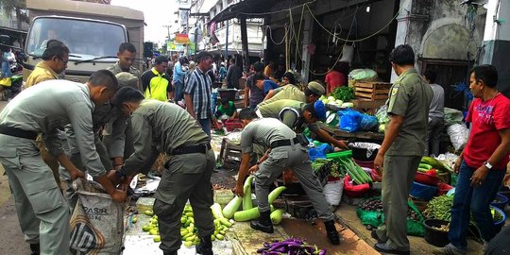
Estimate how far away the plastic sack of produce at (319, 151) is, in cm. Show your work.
Opposite edges: (309, 155), (332, 147)
Real size ≈ 37.4 cm
Size in the image = √((332 - 309)² + (155 - 147)²) = 24 px
Focal length ≈ 380 px
Depth = focal length × real size / size in the image = 380 × 37.4 / 24 = 592.2 cm
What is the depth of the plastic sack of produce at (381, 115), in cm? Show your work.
Opposite edges: (385, 104), (385, 123)
Real size ≈ 38.0 cm
Size in the image = 123 - 104 = 19 px
Depth = focal length × real size / size in the image = 380 × 38.0 / 19 = 760.0 cm
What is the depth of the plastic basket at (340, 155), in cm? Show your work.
Opposite edges: (326, 155), (352, 153)
Real size ≈ 38.7 cm
Size in the image = √((352 - 326)² + (155 - 153)²) = 26 px
Depth = focal length × real size / size in the image = 380 × 38.7 / 26 = 565.6 cm
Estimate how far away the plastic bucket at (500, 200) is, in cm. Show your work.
Opposite edges: (501, 193), (494, 206)
Real size ≈ 20.0 cm
Size in the image = √((501 - 494)² + (206 - 193)²) = 15 px
Depth = focal length × real size / size in the image = 380 × 20.0 / 15 = 506.7 cm
